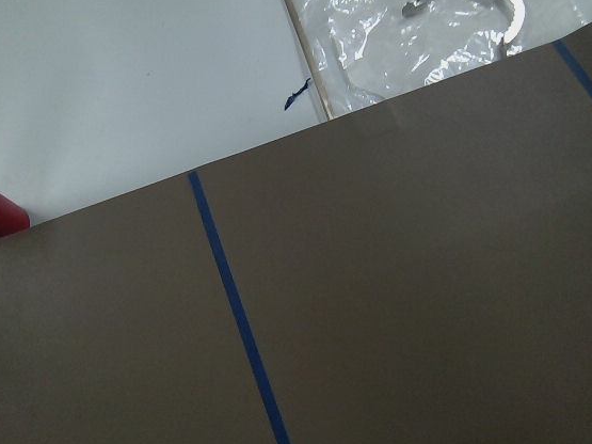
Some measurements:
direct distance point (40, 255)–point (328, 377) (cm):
29
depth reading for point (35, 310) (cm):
45
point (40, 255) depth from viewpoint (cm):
47
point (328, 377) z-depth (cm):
41
